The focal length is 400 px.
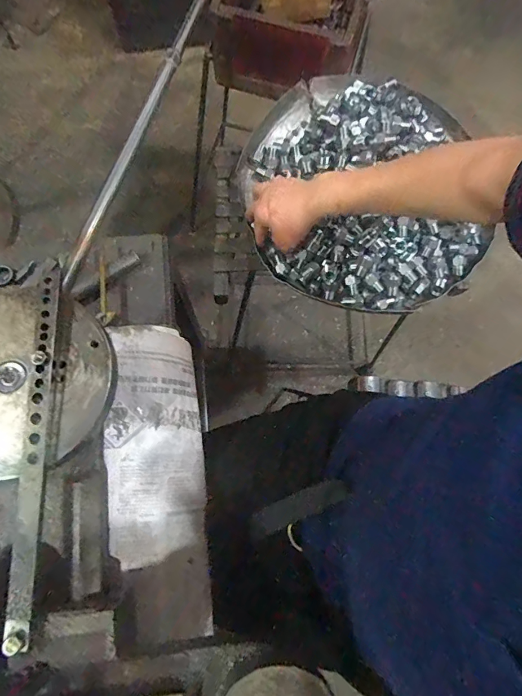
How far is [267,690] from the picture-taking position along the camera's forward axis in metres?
0.315

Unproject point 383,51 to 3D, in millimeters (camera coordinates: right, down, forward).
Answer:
(501, -1215, 1641)

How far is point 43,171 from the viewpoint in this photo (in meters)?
1.387

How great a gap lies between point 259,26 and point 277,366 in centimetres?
86.6

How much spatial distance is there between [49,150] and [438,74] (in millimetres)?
1595

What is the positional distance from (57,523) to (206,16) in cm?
77.4

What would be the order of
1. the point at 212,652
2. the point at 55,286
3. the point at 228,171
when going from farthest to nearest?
the point at 228,171
the point at 55,286
the point at 212,652

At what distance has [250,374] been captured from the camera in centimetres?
126.7

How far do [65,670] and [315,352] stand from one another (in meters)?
1.078

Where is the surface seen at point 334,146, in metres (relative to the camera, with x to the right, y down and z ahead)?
(0.106, -0.292, 0.580)

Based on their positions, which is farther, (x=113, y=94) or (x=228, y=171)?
(x=113, y=94)

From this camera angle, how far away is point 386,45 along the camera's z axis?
163.5cm

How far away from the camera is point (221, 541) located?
521mm

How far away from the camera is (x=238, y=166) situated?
25.37 inches

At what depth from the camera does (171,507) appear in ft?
1.626

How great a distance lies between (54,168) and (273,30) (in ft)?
3.478

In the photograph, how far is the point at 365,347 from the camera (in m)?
1.341

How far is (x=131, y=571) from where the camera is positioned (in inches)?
18.10

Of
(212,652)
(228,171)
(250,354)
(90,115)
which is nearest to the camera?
(212,652)

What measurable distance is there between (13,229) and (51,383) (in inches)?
47.68

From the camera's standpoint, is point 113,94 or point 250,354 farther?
point 113,94

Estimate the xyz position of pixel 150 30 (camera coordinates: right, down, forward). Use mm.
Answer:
(-419, -1207, 1522)

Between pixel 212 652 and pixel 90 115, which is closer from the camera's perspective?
pixel 212 652
